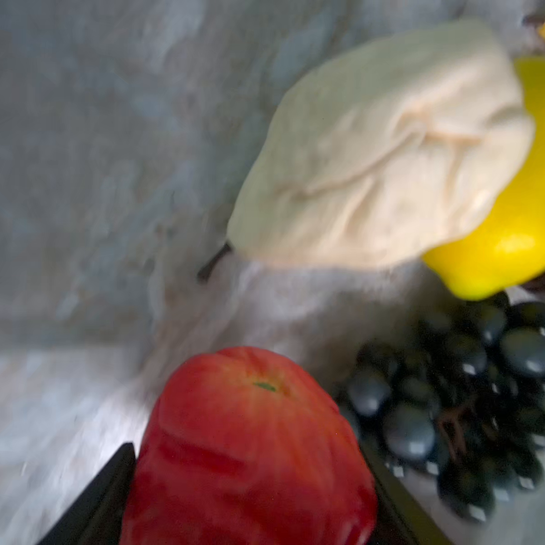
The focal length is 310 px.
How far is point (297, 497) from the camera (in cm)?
6.0
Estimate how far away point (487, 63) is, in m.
0.073
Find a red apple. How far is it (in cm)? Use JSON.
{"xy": [252, 491], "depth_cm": 6.0}
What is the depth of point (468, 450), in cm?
12.7
